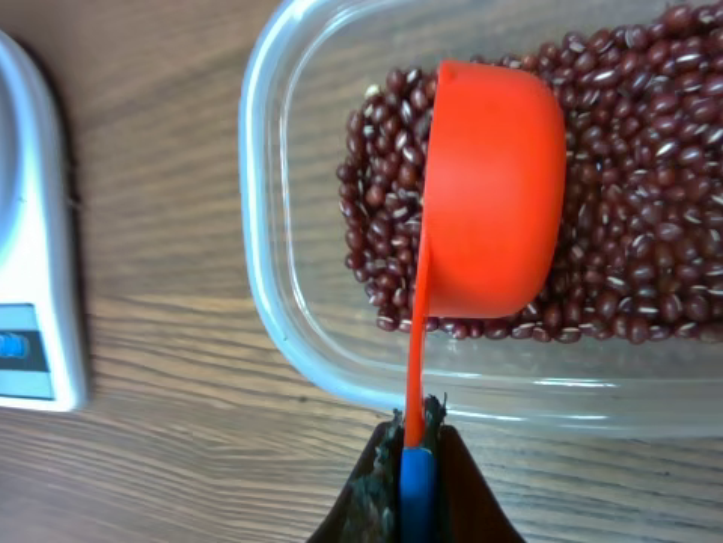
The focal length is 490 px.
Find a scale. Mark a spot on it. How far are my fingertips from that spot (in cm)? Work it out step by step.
Where the fingertips would meet: at (428, 449), depth ≈ 9.5 cm
Scale: at (17, 322), depth ≈ 26.5 cm
Forward = object depth - fingertip depth = 26.5 - 9.5 = 17.0 cm
Right of the fingertips ≈ -22.6 cm
Down from the fingertips ≈ -0.6 cm
Distance = √(forward² + right² + down²) = √(17.0² + (-22.6)² + (-0.6)²) = 28.3 cm
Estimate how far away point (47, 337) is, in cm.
25.8
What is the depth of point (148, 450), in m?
0.262
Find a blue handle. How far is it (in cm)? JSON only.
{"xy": [419, 462], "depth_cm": 7.2}
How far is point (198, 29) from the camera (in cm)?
23.6
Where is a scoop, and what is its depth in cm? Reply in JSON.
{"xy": [496, 148], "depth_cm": 9.8}
